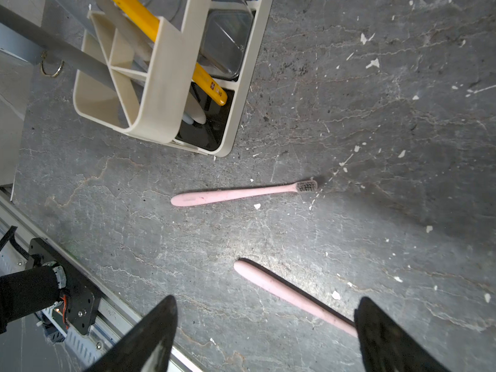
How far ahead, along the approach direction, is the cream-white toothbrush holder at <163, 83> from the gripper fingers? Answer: About 9.1 centimetres.
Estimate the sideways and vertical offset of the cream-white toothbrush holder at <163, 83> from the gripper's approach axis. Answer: 7.3 centimetres to the left / 8.3 centimetres up.
